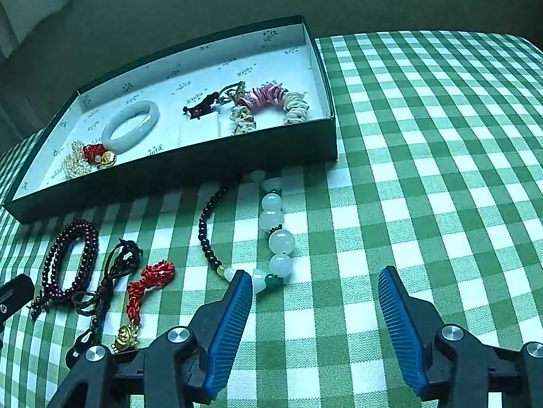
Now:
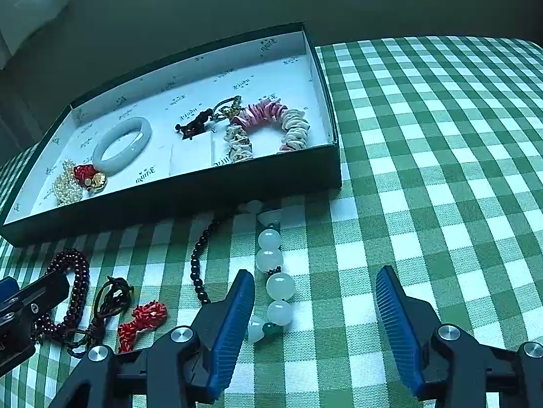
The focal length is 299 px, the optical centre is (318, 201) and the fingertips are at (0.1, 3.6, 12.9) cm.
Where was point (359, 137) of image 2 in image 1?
[354, 117]
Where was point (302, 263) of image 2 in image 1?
[301, 223]
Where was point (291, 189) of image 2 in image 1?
[291, 160]
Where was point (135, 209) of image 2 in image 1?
[145, 181]
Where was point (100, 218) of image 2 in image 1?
[110, 190]
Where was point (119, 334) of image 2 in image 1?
[128, 292]
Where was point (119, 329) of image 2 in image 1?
[129, 287]
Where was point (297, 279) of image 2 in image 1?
[296, 237]
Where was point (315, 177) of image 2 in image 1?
[313, 148]
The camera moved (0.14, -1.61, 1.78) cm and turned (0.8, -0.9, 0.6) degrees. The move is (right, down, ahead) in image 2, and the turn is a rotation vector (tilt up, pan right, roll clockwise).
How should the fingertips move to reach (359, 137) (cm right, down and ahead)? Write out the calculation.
In image 1: (354, 117)
Lens distortion: too large to triangulate
Depth ≈ 20.0 cm
Right of the camera = (x − centre x) × depth ÷ focal length = (359 − 318) × 20.0 ÷ 299 = 2.7 cm
Down from the camera = (y − centre y) × depth ÷ focal length = (137 − 201) × 20.0 ÷ 299 = -4.3 cm
From the fingertips = (right, down, depth) − fingertips = (2.7, -4.3, 20.0) − (0.1, 3.6, 12.9) = (2.6, -7.9, 7.1) cm
Between the fingers? no
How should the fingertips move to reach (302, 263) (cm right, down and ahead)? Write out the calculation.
In image 1: (301, 223)
Lens distortion: small
With the camera's turn undone = (301, 223) rotated by (-0.8, 0.9, -0.6) degrees = (306, 227)
Disparity in y = 227 − 263 = -36 px
Pixels from centre = 227 − 201 = 26 px
Depth = (focal length × move down − pixels from centre × move ahead) ÷ disparity = (299 × (-1.61) − 26 × 1.78) ÷ (-36) = (-481.39 − 46.28) ÷ (-36) = -527.67 ÷ (-36) = 14.7 cm
Right of the camera = (x − centre x) × depth ÷ focal length = (302 − 318) × 14.7 ÷ 299 = -0.8 cm
Down from the camera = (y − centre y) × depth ÷ focal length = (263 − 201) × 14.7 ÷ 299 = 3.0 cm
From the fingertips = (right, down, depth) − fingertips = (-0.8, 3.0, 14.7) − (0.1, 3.6, 12.9) = (-0.9, -0.6, 1.8) cm
Between the fingers? no
